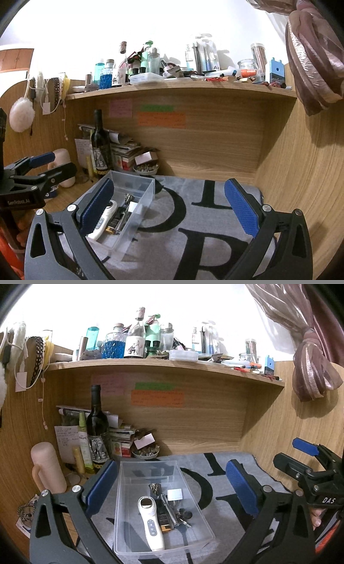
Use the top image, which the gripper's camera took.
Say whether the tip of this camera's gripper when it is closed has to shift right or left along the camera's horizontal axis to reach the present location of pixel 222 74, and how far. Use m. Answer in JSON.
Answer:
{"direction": "right", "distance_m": 0.116}

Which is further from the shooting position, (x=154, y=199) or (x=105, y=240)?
(x=154, y=199)

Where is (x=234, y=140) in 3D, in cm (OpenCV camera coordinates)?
(25.3, -1.0, 46.7)

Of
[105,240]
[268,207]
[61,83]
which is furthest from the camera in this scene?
[61,83]

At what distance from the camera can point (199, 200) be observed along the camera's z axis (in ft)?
1.312

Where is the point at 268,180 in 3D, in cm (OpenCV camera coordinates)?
(32.1, 12.0, 32.4)

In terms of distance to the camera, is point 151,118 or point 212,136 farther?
point 151,118

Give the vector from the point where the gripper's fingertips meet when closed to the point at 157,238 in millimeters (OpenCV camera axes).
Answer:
(-28, 191, 130)

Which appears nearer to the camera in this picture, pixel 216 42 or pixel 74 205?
pixel 74 205

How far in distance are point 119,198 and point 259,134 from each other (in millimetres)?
557

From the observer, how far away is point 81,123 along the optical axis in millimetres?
530

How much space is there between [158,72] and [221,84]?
9.25 inches

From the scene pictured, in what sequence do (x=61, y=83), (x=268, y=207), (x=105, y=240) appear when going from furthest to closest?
(x=61, y=83)
(x=105, y=240)
(x=268, y=207)

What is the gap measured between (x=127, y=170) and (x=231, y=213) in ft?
1.373

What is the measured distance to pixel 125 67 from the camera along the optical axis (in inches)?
13.73

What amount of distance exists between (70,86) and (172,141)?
50.8 centimetres

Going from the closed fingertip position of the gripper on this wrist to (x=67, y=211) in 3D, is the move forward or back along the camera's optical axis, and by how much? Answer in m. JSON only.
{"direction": "back", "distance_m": 0.072}

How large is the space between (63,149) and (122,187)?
29.0cm

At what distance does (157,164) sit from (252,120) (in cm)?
41.7

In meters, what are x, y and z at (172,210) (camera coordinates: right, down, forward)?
(0.010, 0.199, 0.358)

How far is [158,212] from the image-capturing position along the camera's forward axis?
1.145 ft

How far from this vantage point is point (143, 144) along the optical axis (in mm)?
594

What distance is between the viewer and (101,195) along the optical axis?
0.086m

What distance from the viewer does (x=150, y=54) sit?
0.372 meters

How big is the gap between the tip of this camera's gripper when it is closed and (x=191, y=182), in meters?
0.390

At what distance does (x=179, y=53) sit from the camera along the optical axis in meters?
0.444

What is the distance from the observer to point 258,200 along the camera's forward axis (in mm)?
331
